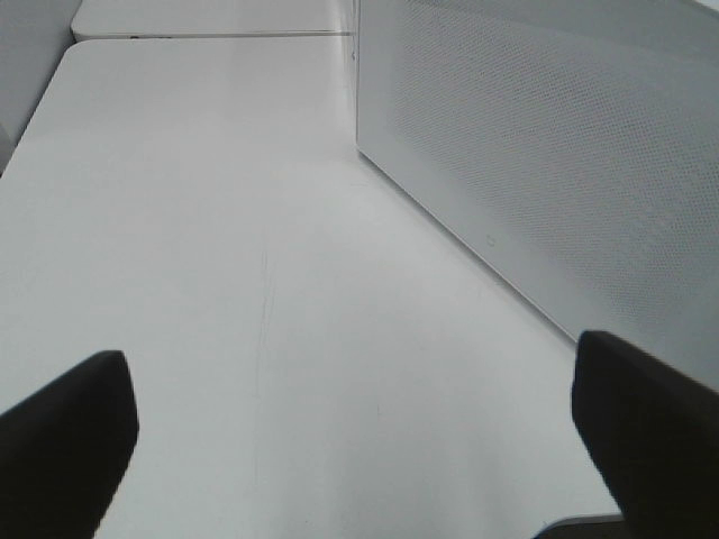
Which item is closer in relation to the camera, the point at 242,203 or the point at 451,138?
the point at 451,138

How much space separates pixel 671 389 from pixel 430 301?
0.354 metres

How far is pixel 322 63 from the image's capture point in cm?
66.8

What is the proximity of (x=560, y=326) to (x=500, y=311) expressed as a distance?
45 millimetres

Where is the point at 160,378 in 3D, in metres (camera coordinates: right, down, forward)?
(-0.142, 0.096, 0.402)

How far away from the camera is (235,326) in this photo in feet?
1.413

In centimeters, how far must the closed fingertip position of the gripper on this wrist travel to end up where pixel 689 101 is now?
24.3

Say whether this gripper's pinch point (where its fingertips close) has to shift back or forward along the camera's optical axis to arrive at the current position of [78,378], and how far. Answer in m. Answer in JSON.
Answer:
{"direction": "back", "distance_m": 0.019}

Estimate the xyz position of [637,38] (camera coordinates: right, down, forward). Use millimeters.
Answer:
(140, -103, 280)

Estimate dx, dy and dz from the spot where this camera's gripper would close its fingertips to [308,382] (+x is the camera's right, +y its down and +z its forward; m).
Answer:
(-0.035, 0.067, 0.279)

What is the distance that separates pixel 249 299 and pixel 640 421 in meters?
0.375

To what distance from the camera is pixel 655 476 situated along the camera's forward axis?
0.094 m

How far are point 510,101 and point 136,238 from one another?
33.1cm

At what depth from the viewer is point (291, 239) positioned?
1.603ft

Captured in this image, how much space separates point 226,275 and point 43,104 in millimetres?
331

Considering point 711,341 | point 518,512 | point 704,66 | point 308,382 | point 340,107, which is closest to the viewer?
point 704,66

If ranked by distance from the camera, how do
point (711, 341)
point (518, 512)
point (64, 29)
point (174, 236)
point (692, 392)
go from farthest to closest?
point (64, 29) → point (174, 236) → point (518, 512) → point (711, 341) → point (692, 392)

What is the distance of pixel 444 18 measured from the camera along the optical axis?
38.3 cm

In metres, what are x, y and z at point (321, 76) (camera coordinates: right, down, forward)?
(-0.041, -0.197, 0.651)

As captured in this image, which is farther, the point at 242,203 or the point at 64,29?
the point at 64,29

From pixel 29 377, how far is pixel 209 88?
0.367 m

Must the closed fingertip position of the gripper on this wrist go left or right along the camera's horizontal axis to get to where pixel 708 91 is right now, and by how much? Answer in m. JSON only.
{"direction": "right", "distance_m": 0.165}

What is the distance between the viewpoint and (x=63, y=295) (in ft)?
1.471

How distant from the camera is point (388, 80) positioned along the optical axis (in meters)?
0.466

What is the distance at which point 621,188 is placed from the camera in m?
0.323

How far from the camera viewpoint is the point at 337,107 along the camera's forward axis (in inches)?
24.12

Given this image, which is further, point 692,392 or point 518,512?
point 518,512
